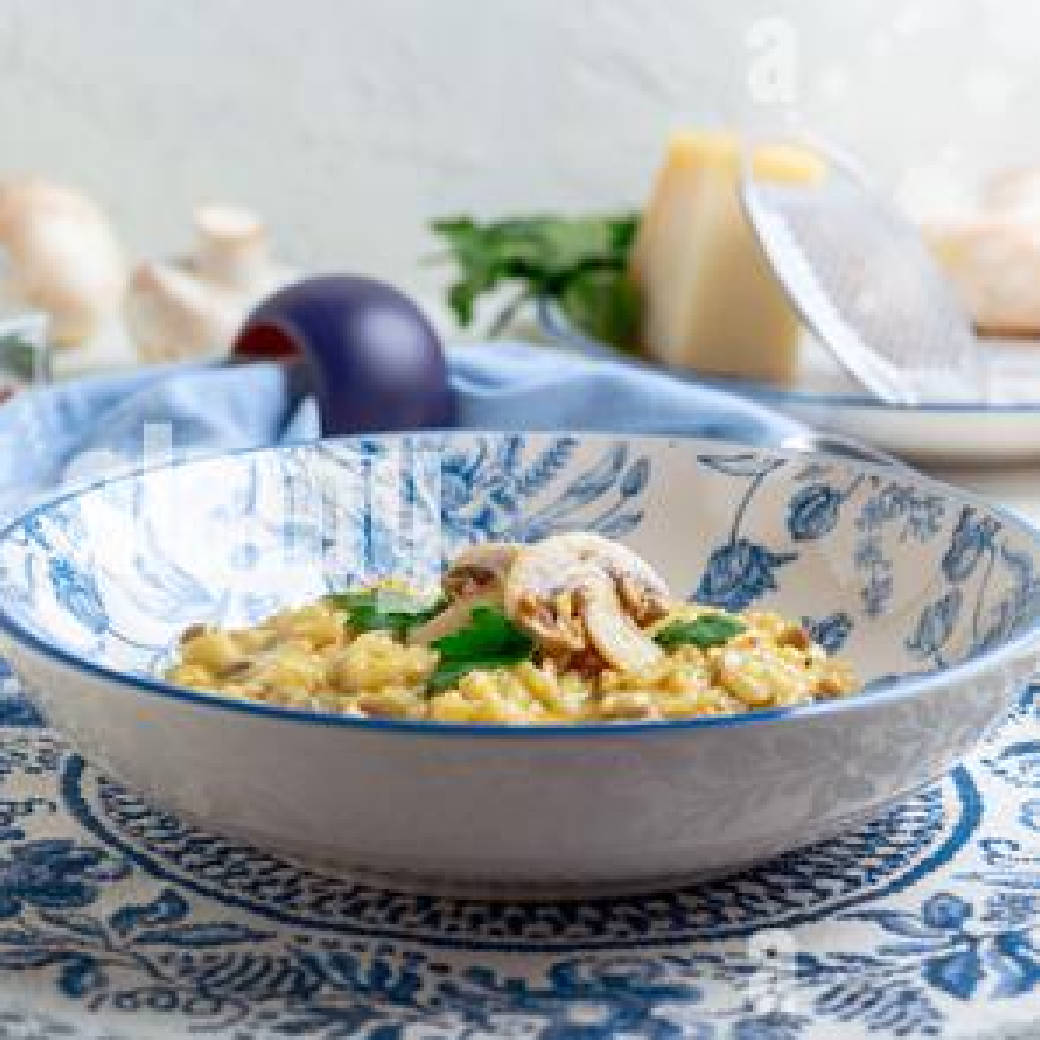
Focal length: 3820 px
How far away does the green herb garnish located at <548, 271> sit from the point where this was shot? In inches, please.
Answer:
Depth: 42.8 inches.
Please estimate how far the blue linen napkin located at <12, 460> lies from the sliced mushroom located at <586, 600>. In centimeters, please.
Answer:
Approximately 24.4 centimeters.
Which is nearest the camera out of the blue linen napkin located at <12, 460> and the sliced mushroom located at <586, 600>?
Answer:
the sliced mushroom
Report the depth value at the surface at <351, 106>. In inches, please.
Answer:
It's roughly 49.8 inches from the lens.
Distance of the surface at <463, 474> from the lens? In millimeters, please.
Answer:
Estimated at 853 millimeters.
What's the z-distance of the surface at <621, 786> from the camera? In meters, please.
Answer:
About 0.674 meters.
